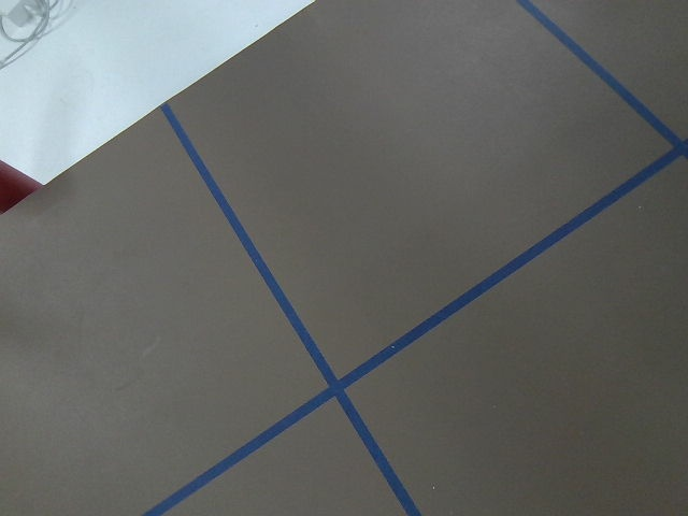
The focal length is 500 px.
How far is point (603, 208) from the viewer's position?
474 millimetres

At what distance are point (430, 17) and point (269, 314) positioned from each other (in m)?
0.377

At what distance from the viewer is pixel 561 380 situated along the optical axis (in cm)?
43.9

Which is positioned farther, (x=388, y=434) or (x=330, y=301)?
(x=330, y=301)

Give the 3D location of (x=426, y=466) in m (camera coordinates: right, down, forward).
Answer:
(0.072, 0.181, 0.439)

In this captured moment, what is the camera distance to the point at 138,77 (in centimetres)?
73.9

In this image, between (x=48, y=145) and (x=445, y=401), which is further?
(x=48, y=145)

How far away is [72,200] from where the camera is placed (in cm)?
58.2

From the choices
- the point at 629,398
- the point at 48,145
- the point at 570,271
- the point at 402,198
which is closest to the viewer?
the point at 629,398

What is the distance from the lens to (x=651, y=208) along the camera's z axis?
465mm

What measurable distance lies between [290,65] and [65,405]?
1.460 feet

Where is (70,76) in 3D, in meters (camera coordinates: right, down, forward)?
(-0.419, -0.281, 0.762)

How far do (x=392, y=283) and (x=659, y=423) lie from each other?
25.5 cm

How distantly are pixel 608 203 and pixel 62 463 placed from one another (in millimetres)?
592

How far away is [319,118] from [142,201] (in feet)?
0.725

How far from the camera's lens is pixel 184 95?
0.595 metres

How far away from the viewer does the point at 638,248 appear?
18.02 inches

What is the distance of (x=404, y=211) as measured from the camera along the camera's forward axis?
1.665 feet

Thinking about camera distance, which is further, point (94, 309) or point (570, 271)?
point (94, 309)

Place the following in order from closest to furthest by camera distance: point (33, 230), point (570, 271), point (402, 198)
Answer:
point (570, 271), point (402, 198), point (33, 230)

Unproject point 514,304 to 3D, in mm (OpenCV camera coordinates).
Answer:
(158, 41, 463)

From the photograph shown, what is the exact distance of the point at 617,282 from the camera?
45.3 centimetres

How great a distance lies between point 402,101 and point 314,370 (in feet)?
0.983
